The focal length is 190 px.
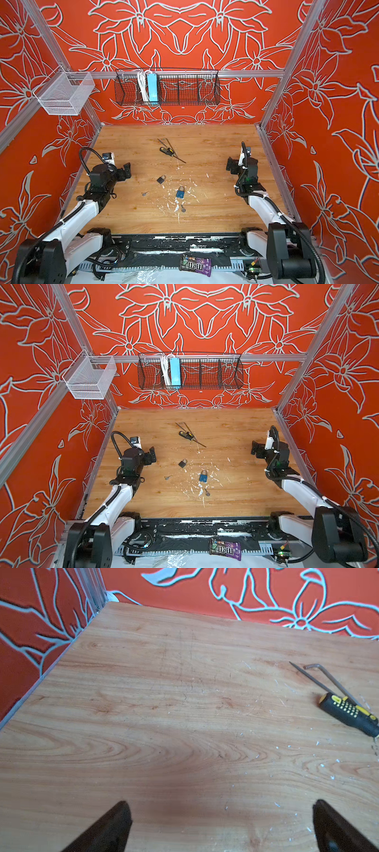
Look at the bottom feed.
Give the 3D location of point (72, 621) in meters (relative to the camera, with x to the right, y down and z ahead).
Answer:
(-0.247, -0.181, 0.449)

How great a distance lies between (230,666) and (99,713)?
226 mm

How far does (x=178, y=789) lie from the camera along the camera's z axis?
230 mm

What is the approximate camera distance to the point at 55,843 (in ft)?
0.689

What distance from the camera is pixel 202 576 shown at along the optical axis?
41.4 centimetres

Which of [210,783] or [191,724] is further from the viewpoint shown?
[191,724]

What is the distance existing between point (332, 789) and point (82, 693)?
1.228ft

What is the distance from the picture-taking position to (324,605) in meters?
0.396

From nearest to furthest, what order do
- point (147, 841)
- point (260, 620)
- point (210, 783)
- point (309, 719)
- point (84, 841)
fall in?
point (84, 841) → point (147, 841) → point (210, 783) → point (309, 719) → point (260, 620)

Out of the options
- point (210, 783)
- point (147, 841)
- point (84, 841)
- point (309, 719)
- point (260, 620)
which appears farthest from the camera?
point (260, 620)

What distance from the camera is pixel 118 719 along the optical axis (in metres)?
0.288

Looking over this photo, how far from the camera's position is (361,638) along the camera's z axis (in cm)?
42.5

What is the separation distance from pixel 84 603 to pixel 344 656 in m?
0.606

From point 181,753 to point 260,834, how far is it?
4.98 inches

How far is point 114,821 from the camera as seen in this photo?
0.090 metres

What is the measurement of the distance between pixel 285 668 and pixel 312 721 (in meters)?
0.116

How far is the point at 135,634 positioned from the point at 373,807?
1.532 feet

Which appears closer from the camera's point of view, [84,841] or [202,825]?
[84,841]

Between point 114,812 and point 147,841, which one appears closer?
point 114,812

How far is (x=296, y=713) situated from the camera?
0.925 feet

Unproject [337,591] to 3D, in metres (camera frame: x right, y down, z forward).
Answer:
(0.339, -0.253, 0.368)

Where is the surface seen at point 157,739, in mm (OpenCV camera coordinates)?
(-40, 37, 267)

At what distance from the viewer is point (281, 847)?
0.624 feet
